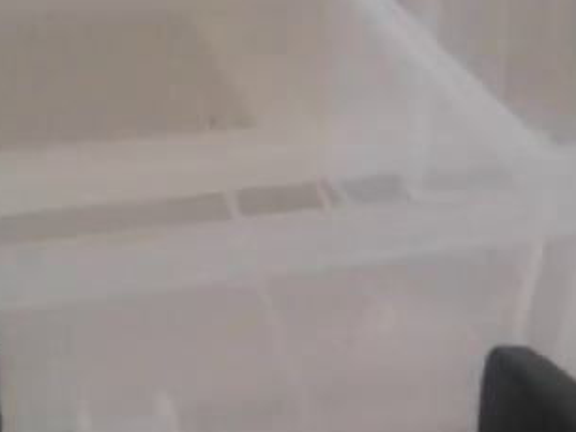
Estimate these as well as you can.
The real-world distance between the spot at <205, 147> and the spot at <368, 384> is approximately 9.6 centimeters.
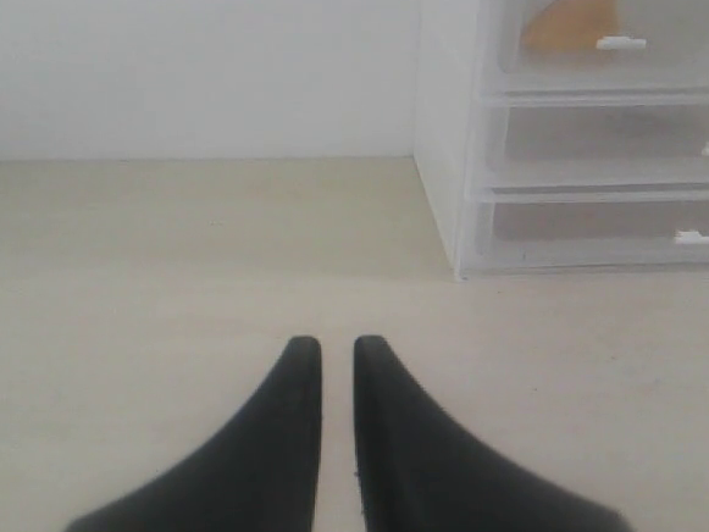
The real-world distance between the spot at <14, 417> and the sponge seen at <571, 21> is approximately 41.7 centimeters.
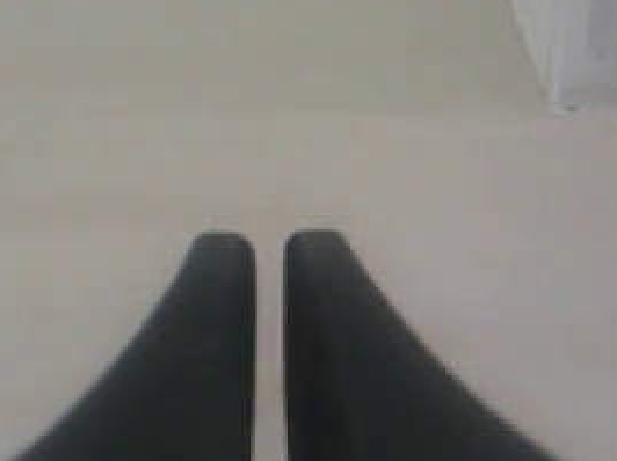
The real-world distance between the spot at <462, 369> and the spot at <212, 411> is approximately 28.9 centimeters.
